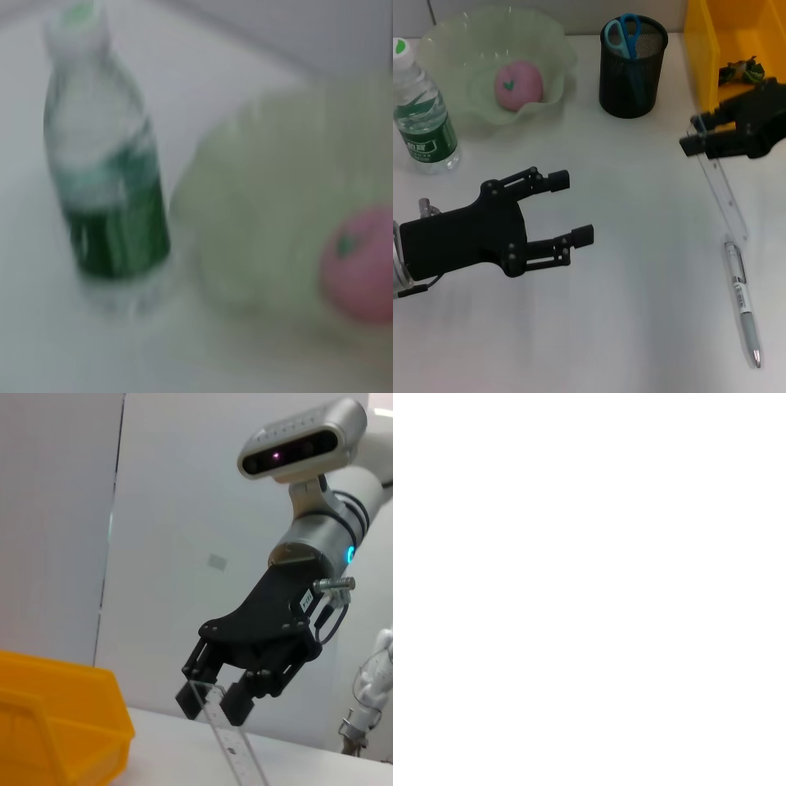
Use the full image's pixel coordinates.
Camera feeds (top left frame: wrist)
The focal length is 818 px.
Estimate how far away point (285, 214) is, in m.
0.519
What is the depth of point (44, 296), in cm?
52.5
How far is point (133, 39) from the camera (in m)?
0.773
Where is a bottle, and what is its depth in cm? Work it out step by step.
Position in the image: (104, 182)
Edges: (61, 10), (137, 277)
Size in pixels = sqrt((137 - 61)^2 + (277 - 10)^2) = 278 px
True size: about 15.4 cm
Depth = focal length * true size / size in pixels = 818 * 15.4 / 278 = 45.3 cm
